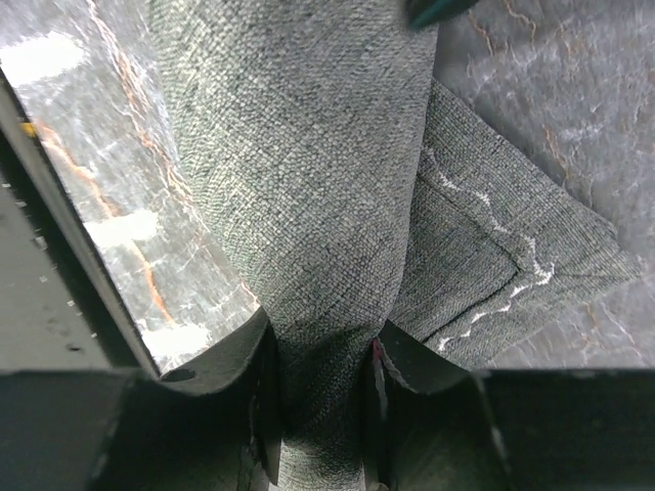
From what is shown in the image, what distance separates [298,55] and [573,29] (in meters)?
0.082

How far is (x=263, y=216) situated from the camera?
0.086 meters

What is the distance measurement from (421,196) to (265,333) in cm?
6.6

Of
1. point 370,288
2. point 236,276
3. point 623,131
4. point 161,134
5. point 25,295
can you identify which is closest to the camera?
point 370,288

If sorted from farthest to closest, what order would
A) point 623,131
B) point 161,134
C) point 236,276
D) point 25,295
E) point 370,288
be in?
1. point 25,295
2. point 236,276
3. point 161,134
4. point 623,131
5. point 370,288

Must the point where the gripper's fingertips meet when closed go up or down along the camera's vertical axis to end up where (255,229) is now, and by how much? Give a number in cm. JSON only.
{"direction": "up", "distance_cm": 2.4}

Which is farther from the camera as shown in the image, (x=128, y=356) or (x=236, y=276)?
(x=128, y=356)

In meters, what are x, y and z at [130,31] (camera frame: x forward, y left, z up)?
(0.124, 0.061, 0.068)

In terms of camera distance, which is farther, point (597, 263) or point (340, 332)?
point (597, 263)

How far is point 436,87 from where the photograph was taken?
11.6 cm

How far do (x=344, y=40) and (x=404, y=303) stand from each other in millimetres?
95

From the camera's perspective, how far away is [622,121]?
4.49 inches

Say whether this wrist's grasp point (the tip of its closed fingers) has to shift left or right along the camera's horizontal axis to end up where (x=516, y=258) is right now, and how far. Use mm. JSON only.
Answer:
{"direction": "right", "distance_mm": 66}

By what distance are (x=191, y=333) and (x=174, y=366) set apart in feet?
0.076

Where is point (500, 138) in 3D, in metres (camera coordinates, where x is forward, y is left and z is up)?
(0.120, -0.053, 0.033)

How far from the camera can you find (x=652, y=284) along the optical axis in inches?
5.25

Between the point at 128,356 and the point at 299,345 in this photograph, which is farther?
the point at 128,356

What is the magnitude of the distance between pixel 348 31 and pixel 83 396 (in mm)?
71

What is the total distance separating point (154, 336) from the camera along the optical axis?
0.178 metres

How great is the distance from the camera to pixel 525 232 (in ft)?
0.427

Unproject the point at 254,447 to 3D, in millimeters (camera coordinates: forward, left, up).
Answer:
(72, 13, -36)

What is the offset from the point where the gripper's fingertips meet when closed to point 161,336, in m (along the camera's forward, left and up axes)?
(0.029, 0.071, -0.019)

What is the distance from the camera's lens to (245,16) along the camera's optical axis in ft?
0.234

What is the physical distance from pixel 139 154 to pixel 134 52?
0.033 metres

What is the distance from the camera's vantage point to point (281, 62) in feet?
0.243

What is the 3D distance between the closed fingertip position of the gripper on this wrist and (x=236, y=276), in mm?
35

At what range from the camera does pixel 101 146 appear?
5.62 inches
